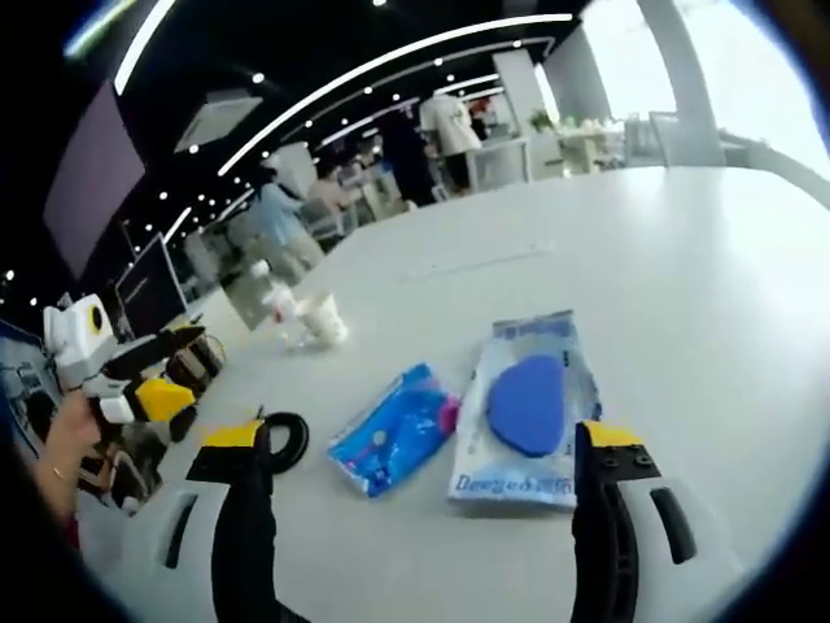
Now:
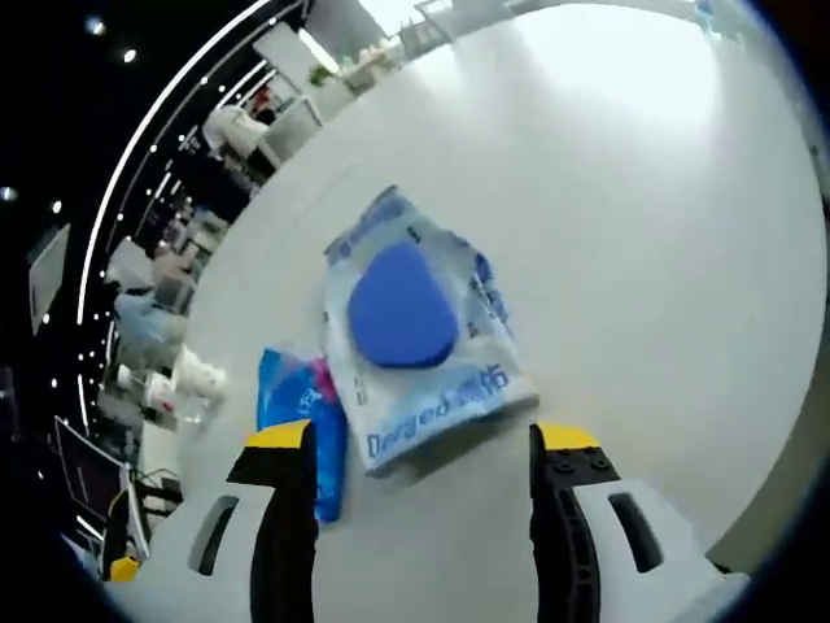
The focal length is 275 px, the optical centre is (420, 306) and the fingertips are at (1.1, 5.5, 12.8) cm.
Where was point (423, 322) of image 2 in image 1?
[539, 425]
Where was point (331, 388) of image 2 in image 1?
[451, 425]
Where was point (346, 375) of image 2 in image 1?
[469, 427]
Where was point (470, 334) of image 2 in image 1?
[565, 451]
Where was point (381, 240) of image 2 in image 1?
[541, 346]
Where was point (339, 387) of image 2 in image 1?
[459, 430]
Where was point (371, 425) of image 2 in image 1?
[469, 469]
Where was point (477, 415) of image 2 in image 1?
[545, 502]
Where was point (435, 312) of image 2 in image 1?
[551, 424]
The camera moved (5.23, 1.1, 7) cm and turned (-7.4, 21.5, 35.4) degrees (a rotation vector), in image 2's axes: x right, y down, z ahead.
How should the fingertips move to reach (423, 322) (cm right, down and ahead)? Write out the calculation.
Same point in image 1: (539, 425)
Lens distortion: too large to triangulate
Depth by eye ≈ 16.8 cm
Right of the camera = (x - centre x) * depth / focal length = (423 - 420) * 16.8 / 275 = 0.2 cm
Down from the camera = (y - centre y) * depth / focal length = (322 - 306) * 16.8 / 275 = 1.0 cm
Offset = (right, down, depth) - fingertips = (0.2, 1.0, 16.8) - (1.1, 5.5, 12.8) = (-0.9, -4.5, 4.0) cm
Between the fingers? no
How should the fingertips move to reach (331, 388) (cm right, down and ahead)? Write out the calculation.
Same point in image 1: (451, 425)
Lens distortion: too large to triangulate
Depth by eye ≈ 18.9 cm
Right of the camera ≈ -6.6 cm
Down from the camera ≈ 6.1 cm
Offset = (right, down, depth) - fingertips = (-6.6, 6.1, 18.9) - (1.1, 5.5, 12.8) = (-7.7, 0.6, 6.1) cm
Between the fingers? no
